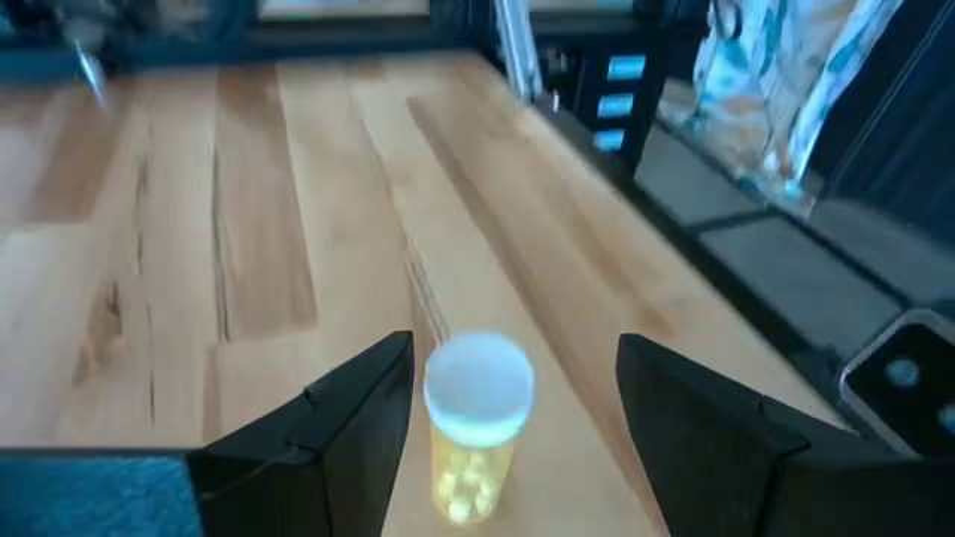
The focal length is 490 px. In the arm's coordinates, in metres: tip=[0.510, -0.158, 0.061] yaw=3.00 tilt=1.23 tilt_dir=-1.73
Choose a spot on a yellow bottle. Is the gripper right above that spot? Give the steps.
Yellow bottle: pixel (476, 425)
Where the gripper would land: (520, 384)
Offset right in the image: about -0.010 m
Offset up in the image: about -0.010 m
Image right, in the arm's axes = (cos(yaw), sin(yaw)) = (cos(3.00), sin(3.00)) = (-0.990, 0.141)
Image up, in the arm's axes = (-sin(yaw), cos(yaw)) = (-0.141, -0.990)
Move = offset right * image right + offset up * image up = -0.010 * (-0.990, 0.141) + (-0.010) * (-0.141, -0.990) = (0.011, 0.008) m
Target = tip + move = (0.510, -0.158) + (0.011, 0.008) = (0.521, -0.150) m
Distance to move = sqrt(0.011^2 + 0.008^2) = 0.014 m
Lined up (within 0.02 m)? 0.014 < 0.02, so yes
